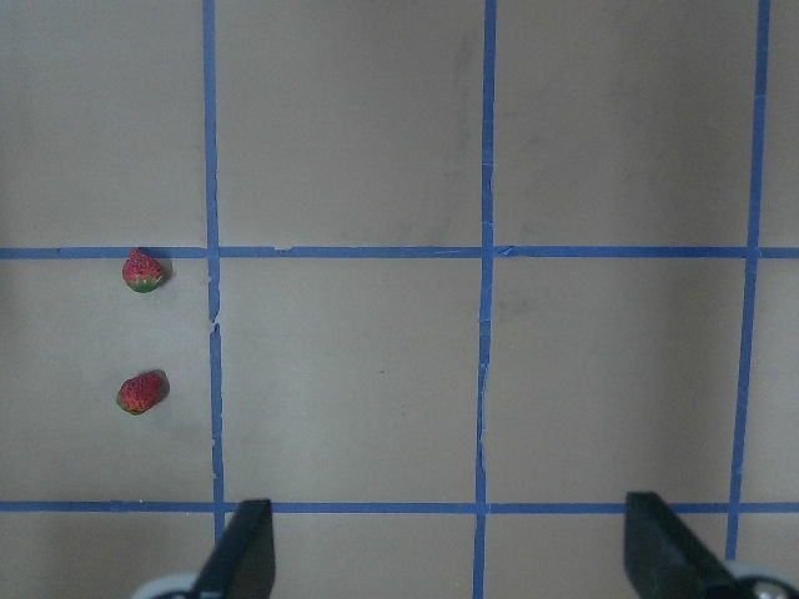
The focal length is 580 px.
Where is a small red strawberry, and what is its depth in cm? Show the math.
Pixel: (142, 273)
Endpoints: (127, 258), (155, 286)
Size in the image = √((155 − 127)² + (286 − 258)²) = 40 px
Actual size ≈ 3.2 cm
Depth = focal length × actual size / size in the image = 580 × 3.2 / 40 = 46.4 cm
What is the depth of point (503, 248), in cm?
51.7
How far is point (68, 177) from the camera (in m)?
0.51
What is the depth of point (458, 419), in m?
0.53
